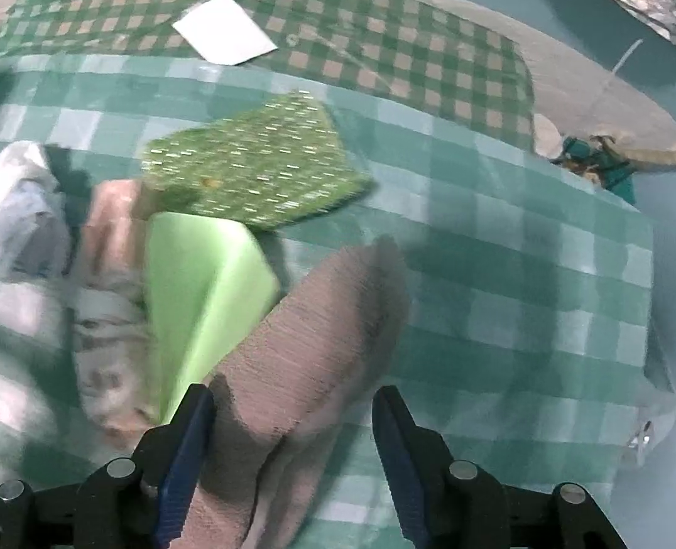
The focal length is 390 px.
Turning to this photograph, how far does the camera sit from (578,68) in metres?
0.685

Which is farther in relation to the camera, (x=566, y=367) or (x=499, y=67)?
(x=499, y=67)

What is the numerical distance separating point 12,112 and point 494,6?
814 millimetres

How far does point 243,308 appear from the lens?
177 millimetres

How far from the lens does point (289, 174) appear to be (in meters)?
0.195

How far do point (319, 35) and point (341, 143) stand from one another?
523mm

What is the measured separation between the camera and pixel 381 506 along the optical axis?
188 mm

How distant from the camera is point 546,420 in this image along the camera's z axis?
0.698ft

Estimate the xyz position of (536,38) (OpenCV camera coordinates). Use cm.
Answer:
(44.3, -51.2, 64.4)

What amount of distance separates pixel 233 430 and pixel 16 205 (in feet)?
0.485

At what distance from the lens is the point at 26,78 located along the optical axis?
188 millimetres

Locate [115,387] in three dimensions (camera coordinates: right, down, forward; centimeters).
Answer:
(-8.7, 4.4, 13.0)

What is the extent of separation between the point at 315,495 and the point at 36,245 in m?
0.192

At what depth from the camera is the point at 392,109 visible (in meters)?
0.227

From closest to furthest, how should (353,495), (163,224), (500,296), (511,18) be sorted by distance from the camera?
(163,224) < (353,495) < (500,296) < (511,18)

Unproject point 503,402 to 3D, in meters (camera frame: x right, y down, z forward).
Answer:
(0.102, 0.075, 0.209)

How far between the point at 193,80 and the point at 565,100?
0.974 metres

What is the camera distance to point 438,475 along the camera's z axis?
0.243ft

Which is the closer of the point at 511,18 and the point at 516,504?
the point at 516,504

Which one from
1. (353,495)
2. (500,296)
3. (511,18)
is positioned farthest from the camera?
(511,18)

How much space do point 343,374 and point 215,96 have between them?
0.597ft

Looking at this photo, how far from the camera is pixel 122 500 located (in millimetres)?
58

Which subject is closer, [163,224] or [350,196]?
[163,224]
